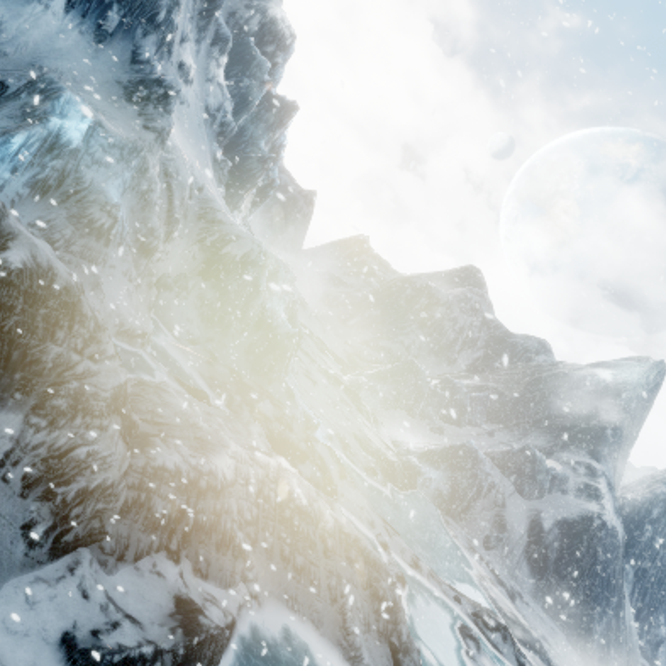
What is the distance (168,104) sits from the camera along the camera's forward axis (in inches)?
917

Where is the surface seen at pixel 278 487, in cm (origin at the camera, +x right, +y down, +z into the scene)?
(-149, 424, 1595)

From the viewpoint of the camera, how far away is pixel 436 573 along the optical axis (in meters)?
29.9

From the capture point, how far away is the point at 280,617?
13.6 meters

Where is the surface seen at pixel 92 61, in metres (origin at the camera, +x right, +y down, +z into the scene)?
(-10.43, -11.84, 22.79)

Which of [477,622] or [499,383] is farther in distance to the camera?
[499,383]

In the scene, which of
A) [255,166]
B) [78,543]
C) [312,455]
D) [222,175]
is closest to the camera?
[78,543]

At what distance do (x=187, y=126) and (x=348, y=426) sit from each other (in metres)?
23.1

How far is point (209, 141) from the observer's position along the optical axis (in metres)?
34.4

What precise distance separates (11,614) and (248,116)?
3814 centimetres

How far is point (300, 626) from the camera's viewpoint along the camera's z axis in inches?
554

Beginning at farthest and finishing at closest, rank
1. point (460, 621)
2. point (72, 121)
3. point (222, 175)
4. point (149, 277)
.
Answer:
point (222, 175)
point (460, 621)
point (149, 277)
point (72, 121)

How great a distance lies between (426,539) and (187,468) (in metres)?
26.9

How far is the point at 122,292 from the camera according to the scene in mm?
19091

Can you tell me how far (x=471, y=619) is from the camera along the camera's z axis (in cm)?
2801

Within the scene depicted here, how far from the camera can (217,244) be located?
26058mm

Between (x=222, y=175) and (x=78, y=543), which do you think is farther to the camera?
(x=222, y=175)

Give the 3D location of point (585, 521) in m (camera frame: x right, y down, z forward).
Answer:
(25.04, 18.25, 55.02)

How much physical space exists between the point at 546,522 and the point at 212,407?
44.7 m

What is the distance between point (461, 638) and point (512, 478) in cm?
3487

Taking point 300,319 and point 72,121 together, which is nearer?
point 72,121

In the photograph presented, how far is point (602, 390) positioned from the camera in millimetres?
75671

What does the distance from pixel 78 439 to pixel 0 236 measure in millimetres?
3889
